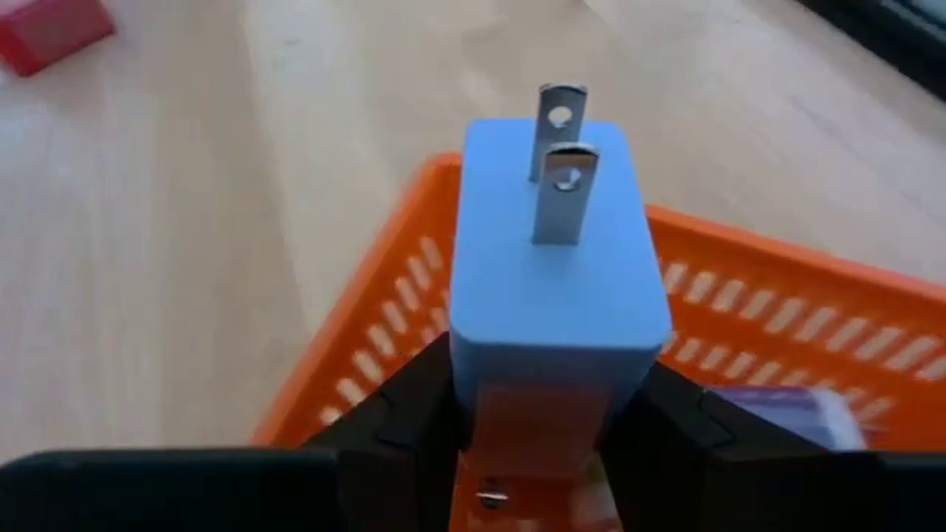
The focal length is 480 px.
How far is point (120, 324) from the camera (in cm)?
15.2
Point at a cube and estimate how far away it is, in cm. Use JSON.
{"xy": [50, 28], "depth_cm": 21.8}
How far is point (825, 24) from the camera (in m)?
0.24
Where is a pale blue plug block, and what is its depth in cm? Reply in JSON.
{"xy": [559, 312], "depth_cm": 6.1}
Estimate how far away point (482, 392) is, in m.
0.07
